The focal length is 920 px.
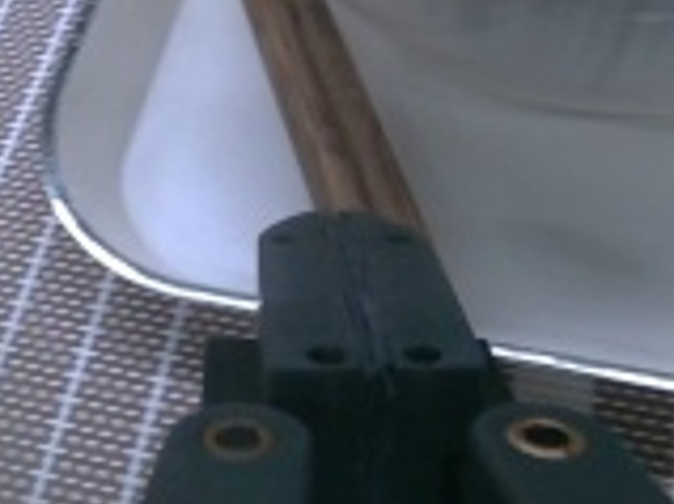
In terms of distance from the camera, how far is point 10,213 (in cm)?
14.9

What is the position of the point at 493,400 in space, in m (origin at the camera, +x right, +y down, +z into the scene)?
(0.013, 0.013, 0.080)

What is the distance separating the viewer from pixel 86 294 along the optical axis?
14.2 centimetres

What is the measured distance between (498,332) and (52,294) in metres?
0.068

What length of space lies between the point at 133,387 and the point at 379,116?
0.060m

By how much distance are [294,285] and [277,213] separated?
5.8 centimetres

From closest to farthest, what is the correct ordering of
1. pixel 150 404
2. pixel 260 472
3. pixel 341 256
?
pixel 260 472 < pixel 341 256 < pixel 150 404

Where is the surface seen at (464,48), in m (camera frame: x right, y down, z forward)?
(0.015, -0.025, 0.113)

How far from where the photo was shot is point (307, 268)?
9.3 centimetres

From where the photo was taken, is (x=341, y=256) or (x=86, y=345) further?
(x=86, y=345)

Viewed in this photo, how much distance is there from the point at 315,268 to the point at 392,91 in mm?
71

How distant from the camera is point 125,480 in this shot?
0.423ft

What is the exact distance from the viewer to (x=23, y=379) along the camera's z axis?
136 mm

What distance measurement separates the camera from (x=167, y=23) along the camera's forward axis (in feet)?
0.532

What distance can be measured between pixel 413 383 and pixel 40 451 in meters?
0.074

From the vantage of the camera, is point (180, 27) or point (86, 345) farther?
point (180, 27)

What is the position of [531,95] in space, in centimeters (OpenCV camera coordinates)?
(2.5, -2.0, 12.0)

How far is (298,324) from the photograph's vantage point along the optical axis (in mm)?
83

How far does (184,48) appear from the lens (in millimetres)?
161

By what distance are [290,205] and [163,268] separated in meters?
0.023

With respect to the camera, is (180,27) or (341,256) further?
(180,27)

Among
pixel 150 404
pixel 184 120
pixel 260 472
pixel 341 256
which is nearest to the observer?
pixel 260 472

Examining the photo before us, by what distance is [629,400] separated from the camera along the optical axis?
13.4 cm
